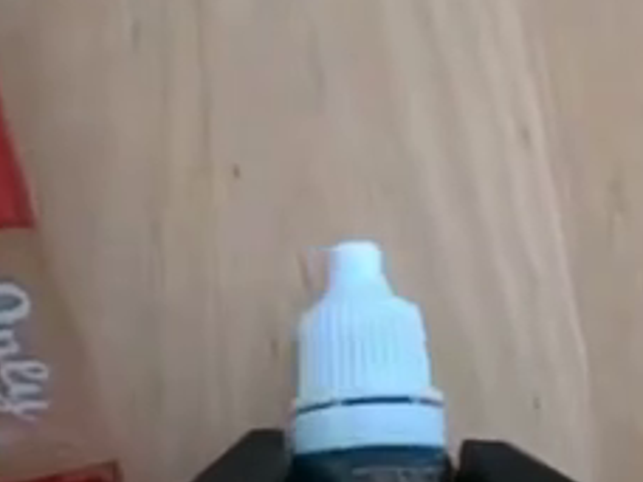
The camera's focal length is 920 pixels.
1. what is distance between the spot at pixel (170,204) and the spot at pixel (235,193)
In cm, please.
0.9
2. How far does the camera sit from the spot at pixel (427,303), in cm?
11.8
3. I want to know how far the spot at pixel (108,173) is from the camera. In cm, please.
11.8
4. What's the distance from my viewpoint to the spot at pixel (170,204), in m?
0.118
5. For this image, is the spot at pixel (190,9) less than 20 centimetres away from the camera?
Yes
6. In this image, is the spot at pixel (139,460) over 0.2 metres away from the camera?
No
